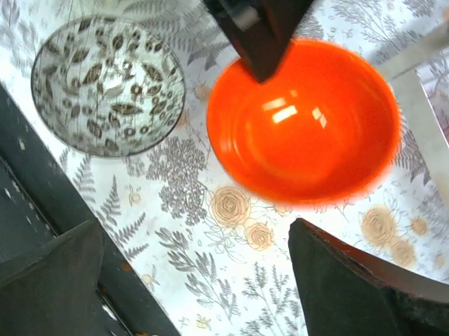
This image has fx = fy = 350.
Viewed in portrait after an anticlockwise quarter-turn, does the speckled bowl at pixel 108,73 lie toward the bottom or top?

bottom

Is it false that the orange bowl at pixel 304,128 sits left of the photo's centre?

yes

